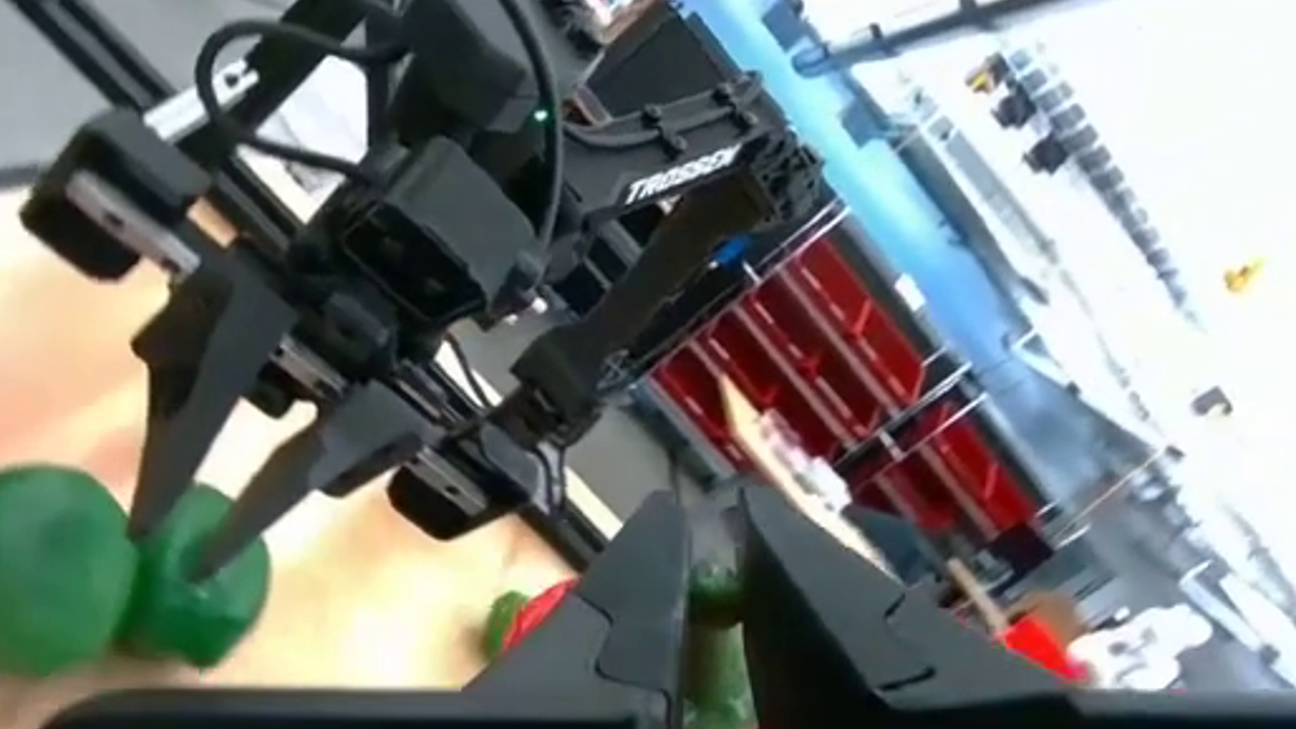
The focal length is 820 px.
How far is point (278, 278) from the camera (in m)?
0.257
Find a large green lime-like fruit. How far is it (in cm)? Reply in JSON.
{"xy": [31, 551], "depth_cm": 29.2}
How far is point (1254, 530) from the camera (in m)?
4.650
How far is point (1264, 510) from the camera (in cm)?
462.2
